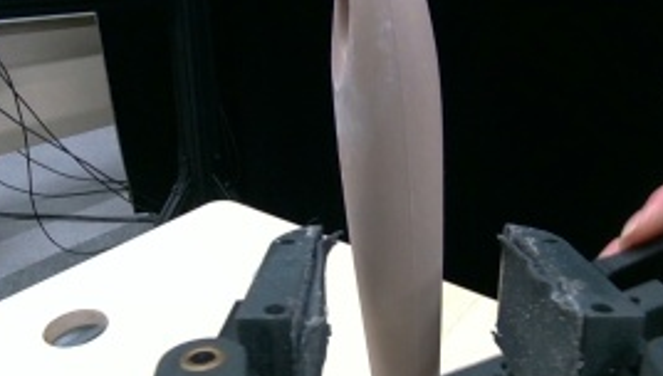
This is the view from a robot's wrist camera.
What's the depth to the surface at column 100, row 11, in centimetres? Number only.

122.3

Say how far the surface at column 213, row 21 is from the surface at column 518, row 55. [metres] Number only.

0.793

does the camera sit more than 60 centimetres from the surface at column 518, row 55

yes

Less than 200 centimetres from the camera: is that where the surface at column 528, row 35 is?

yes

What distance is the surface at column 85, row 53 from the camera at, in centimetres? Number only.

170.3

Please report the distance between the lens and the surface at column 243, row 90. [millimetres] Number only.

1472

